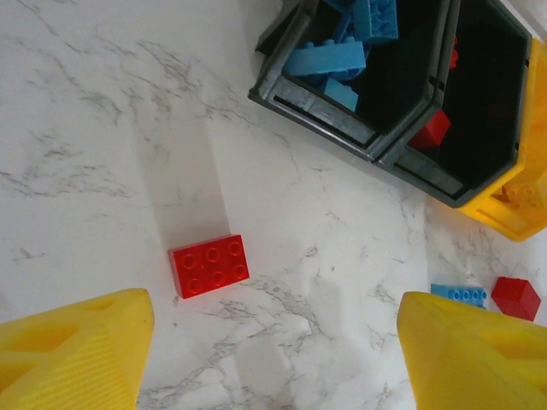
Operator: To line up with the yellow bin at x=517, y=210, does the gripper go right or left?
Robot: right
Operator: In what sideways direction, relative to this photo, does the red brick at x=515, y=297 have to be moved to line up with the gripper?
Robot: left
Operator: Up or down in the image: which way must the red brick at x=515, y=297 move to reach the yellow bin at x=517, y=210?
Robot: up
